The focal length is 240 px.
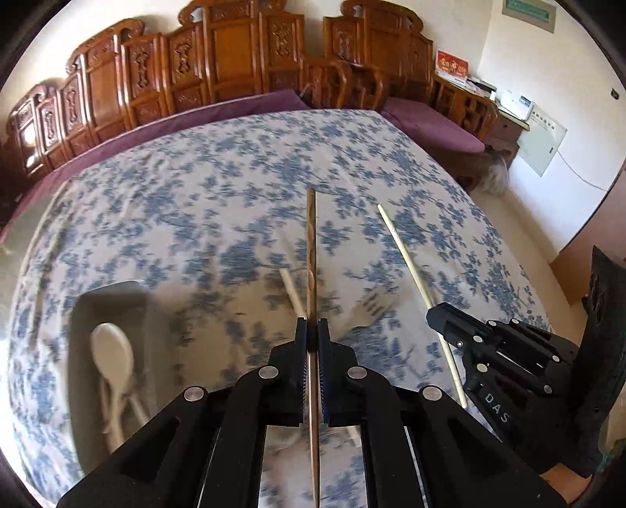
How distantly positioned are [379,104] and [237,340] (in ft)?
2.646

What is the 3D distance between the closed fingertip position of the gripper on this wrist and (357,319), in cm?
12.2

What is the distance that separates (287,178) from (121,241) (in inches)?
11.15

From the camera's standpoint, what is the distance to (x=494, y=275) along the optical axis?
28.5 centimetres

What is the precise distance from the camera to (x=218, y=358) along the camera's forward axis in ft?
0.684

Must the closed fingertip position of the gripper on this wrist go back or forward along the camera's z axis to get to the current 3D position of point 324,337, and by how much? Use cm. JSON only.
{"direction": "back", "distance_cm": 2.8}

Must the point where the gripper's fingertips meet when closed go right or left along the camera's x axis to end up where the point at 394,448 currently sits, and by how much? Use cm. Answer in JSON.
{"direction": "right", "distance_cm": 2.1}

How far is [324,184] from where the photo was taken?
36.1 cm

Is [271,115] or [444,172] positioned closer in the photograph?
[444,172]

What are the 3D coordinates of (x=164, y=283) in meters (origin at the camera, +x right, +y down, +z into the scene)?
(-0.178, 0.021, 0.248)

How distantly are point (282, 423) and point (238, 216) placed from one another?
0.946 ft

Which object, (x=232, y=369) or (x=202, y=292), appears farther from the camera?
(x=202, y=292)

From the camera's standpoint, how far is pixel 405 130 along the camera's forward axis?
745mm

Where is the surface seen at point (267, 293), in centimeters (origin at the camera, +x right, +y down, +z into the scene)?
(-4.9, 2.9, 25.2)

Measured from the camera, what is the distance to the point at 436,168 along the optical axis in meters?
0.432

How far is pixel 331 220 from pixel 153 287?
244mm

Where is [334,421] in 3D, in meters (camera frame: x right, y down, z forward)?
(0.007, 0.051, 0.066)

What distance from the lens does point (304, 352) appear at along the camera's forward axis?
3.64 inches

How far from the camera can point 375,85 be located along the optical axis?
2.020 ft

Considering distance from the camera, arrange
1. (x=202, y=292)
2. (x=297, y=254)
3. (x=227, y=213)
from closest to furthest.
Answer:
(x=202, y=292) → (x=297, y=254) → (x=227, y=213)

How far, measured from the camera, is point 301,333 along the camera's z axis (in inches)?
4.21

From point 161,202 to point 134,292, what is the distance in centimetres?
19.6

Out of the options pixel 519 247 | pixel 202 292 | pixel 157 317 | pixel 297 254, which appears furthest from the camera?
pixel 519 247

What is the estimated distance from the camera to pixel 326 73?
0.664m

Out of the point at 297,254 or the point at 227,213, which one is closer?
the point at 297,254

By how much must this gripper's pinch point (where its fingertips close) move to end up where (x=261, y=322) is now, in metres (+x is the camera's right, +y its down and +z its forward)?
(-0.051, 0.023, 0.103)

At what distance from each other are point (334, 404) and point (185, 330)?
0.683 feet
